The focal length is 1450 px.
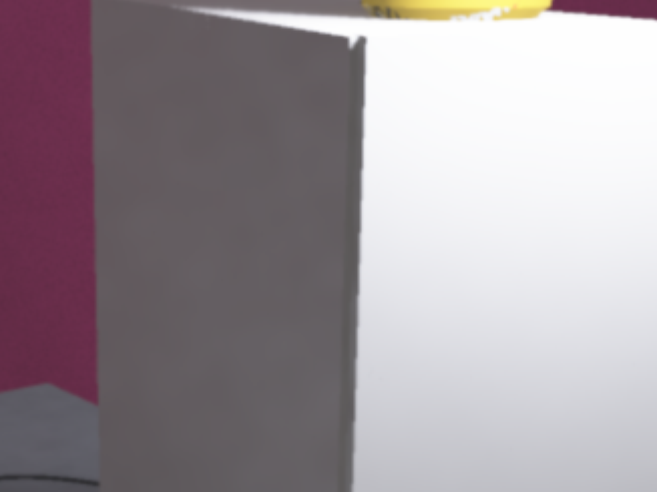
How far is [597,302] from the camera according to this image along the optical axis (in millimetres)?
600

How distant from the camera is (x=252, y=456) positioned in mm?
691

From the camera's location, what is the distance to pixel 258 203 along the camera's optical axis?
0.662 meters

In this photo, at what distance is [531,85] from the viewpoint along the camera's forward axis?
1.869ft

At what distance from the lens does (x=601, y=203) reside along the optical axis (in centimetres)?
59.1

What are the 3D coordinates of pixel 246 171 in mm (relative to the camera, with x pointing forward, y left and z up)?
(677, 38, 34)

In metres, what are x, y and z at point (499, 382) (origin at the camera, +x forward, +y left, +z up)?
(0.591, -0.068, -0.055)

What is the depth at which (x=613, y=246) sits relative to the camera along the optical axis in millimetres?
597

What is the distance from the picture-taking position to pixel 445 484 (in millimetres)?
592

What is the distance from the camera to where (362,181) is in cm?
55.3

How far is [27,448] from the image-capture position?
1443mm
